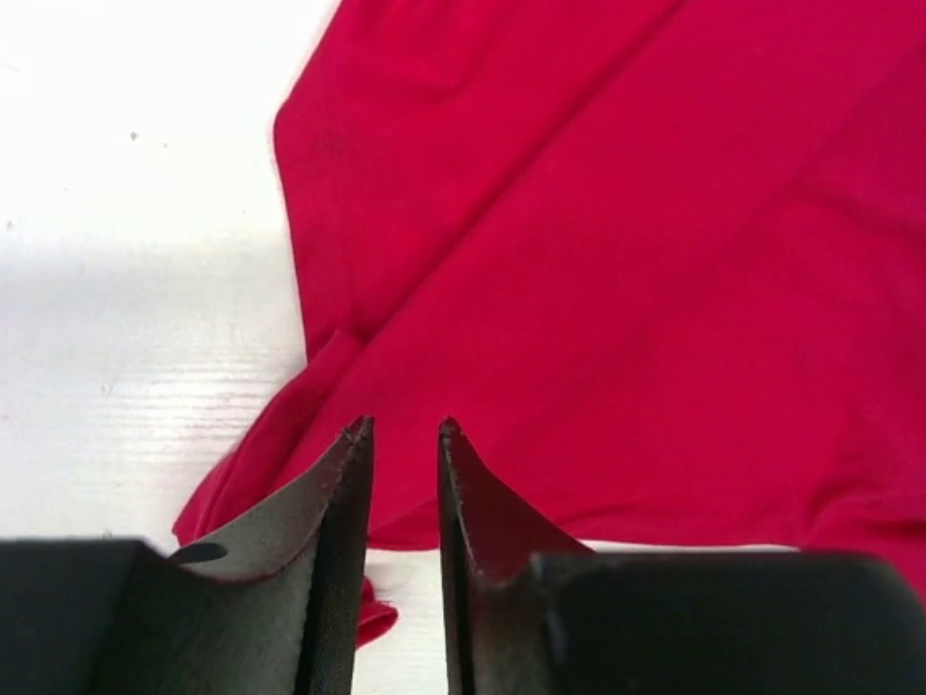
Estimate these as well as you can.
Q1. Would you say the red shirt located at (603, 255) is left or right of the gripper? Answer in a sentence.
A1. Measured against the claw, the red shirt located at (603, 255) lies right.

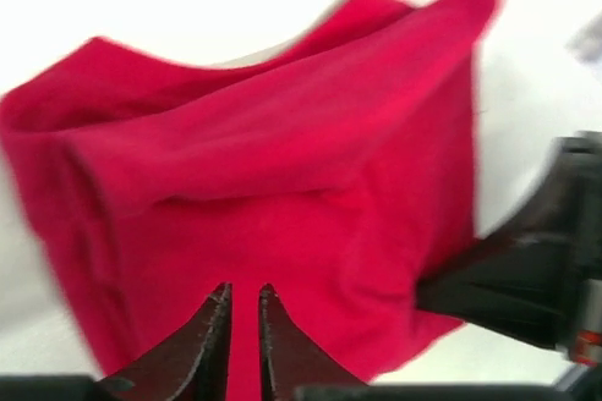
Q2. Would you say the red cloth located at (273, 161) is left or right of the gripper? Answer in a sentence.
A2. Measured against the claw, the red cloth located at (273, 161) lies right.

